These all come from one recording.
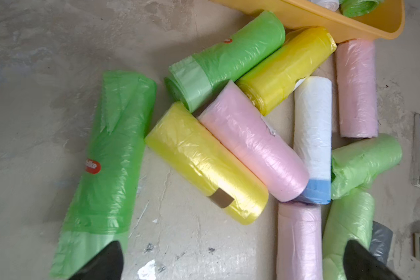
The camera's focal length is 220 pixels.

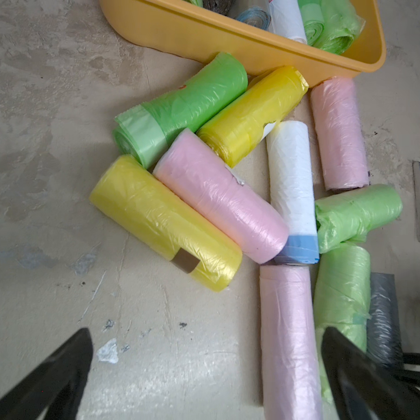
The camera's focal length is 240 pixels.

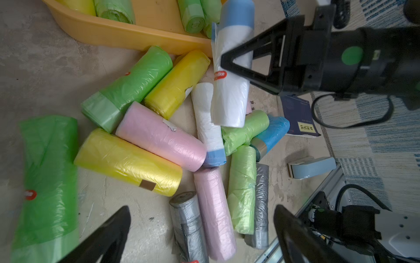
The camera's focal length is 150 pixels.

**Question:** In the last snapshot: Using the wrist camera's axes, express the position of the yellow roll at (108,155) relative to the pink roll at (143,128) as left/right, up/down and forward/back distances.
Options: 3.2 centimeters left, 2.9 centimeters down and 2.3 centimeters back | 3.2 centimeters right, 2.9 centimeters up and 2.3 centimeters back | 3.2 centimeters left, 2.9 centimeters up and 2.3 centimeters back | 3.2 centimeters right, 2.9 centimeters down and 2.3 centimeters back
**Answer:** 3.2 centimeters left, 2.9 centimeters down and 2.3 centimeters back

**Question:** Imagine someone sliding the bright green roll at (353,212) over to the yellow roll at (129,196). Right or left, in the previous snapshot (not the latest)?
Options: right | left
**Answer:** left

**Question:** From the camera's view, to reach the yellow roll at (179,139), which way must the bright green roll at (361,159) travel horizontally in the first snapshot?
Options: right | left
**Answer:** left

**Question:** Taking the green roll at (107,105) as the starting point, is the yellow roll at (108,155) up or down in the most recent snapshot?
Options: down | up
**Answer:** down

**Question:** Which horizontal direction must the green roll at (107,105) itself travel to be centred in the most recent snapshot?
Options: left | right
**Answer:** right

